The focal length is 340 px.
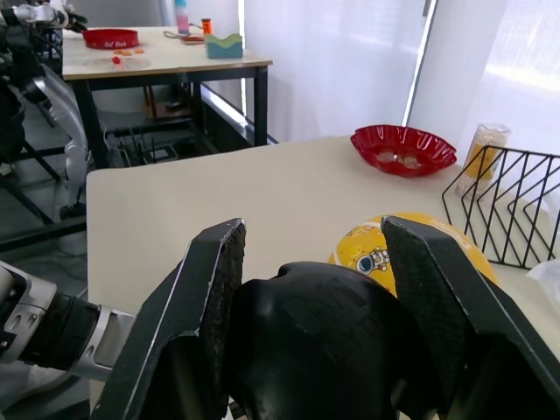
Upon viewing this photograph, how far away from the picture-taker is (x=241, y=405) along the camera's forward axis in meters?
0.067

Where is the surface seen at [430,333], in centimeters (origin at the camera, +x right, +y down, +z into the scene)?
(3.1, 2.5, 6.9)

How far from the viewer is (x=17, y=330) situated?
0.877 feet

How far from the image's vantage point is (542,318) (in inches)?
17.33

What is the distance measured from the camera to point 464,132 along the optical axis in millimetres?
907

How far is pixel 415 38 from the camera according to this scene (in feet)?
3.354

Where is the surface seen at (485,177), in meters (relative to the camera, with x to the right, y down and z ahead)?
(0.398, -0.060, 0.657)

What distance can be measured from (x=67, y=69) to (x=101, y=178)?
2.807 feet

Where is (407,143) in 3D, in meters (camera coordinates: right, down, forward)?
(0.337, -0.172, 0.899)

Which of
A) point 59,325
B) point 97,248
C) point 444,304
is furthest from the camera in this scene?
point 97,248

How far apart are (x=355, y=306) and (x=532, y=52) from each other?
36.33 inches

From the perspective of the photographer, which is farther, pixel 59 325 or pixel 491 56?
pixel 491 56

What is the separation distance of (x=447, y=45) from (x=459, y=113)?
187 millimetres

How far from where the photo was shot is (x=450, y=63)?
0.918 m

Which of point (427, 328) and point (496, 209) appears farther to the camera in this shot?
point (496, 209)

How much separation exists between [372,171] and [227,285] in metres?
0.741

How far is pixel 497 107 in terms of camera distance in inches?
32.17

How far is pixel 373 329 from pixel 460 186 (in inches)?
28.25

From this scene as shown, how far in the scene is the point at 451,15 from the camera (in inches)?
35.27

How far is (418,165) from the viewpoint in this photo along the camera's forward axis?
80.4cm

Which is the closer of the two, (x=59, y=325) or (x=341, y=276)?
(x=341, y=276)

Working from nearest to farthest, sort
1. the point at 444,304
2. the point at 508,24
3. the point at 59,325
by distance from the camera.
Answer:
the point at 444,304, the point at 59,325, the point at 508,24

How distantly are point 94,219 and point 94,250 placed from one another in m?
0.091
